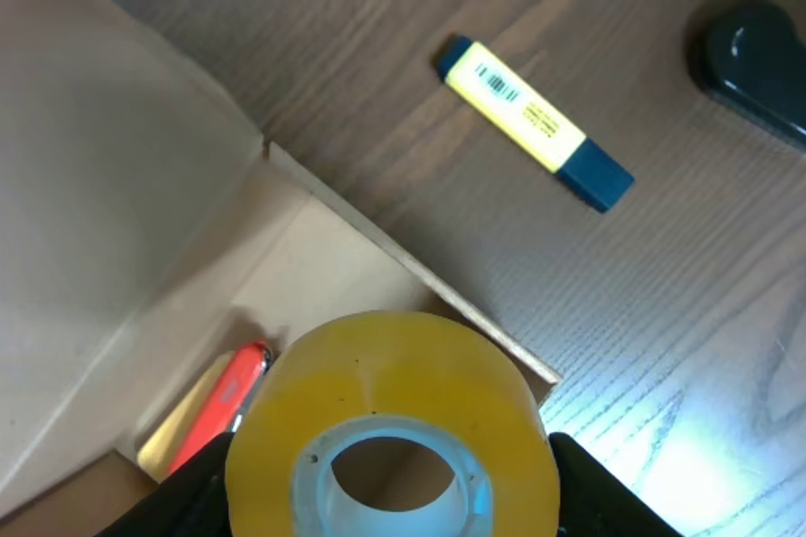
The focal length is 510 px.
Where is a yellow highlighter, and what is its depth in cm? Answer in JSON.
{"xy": [473, 71], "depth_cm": 25.5}
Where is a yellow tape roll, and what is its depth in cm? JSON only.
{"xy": [390, 374], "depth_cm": 7.5}
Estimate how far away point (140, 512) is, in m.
0.065
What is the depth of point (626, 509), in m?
0.066
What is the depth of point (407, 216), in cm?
27.3
